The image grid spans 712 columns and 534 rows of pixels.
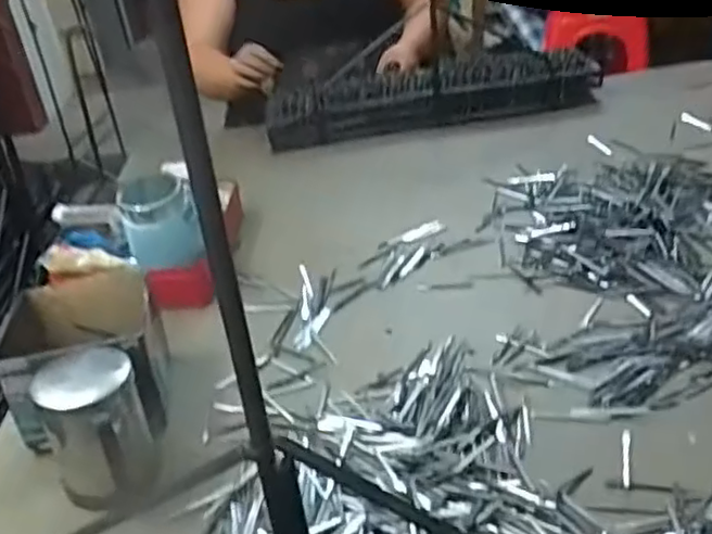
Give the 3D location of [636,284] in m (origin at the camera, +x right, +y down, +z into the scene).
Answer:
(0.289, 0.018, 0.745)

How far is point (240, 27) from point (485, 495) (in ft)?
3.959

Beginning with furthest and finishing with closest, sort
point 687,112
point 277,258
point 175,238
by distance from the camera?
point 687,112
point 277,258
point 175,238

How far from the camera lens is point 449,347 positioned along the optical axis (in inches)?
28.73

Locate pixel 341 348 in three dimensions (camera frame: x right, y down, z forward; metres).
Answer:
(-0.015, 0.085, 0.753)

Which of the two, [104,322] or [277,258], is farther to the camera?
[277,258]

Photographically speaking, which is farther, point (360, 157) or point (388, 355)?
point (360, 157)

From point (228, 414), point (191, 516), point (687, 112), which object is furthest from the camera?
point (687, 112)

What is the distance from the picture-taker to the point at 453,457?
58.8 cm

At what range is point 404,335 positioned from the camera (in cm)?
75.3

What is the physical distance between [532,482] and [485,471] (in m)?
0.037

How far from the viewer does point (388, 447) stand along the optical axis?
60.2 centimetres

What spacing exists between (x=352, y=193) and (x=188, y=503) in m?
0.504

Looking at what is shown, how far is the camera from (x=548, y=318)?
0.736m

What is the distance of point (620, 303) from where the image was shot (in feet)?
2.398

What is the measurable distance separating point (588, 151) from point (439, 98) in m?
0.242

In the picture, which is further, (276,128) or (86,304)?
(276,128)

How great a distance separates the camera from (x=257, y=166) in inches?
43.14

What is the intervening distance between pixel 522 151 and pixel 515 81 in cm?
13.7

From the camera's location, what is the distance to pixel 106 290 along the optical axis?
724mm

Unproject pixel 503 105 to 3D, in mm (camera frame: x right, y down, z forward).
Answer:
(222, -243, 1090)

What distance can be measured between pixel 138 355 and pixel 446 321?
31.3 cm

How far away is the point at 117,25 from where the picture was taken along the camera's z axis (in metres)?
2.201
